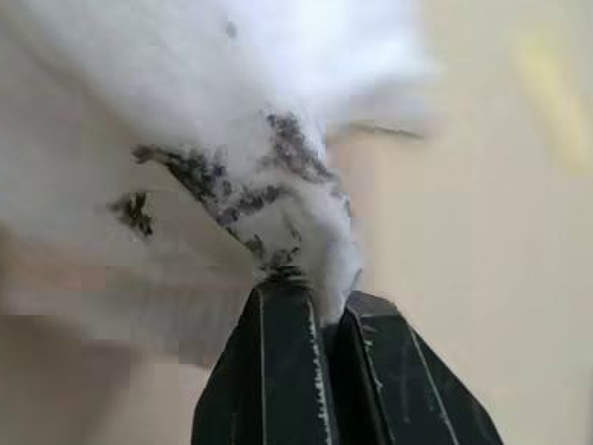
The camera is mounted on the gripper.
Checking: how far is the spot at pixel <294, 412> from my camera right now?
approximately 6.0 cm
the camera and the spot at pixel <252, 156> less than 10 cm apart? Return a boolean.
true
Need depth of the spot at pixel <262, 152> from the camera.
approximately 7.7 cm
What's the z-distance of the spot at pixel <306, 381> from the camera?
approximately 6.4 cm
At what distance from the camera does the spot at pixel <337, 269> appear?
approximately 7.9 cm
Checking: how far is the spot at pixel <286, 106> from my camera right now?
approximately 7.9 cm
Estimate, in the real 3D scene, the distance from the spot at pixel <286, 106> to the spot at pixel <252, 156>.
approximately 0.8 cm
